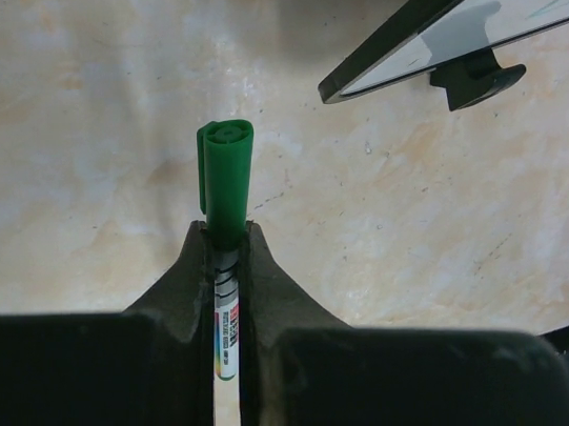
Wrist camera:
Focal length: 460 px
width (the green-capped marker @ (223, 137)) = 1.2 cm
